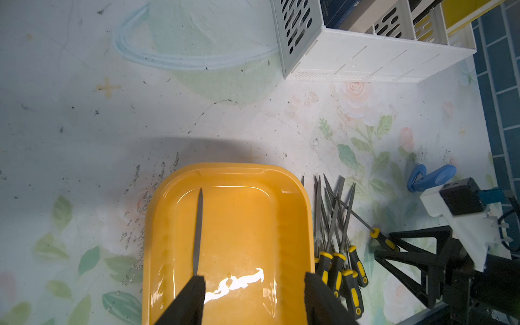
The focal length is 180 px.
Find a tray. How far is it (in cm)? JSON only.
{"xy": [257, 259], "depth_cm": 24.5}
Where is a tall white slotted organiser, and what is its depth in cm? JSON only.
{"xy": [401, 52], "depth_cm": 27.2}
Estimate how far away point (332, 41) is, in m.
0.226
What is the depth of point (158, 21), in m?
0.237
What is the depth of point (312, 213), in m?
0.283
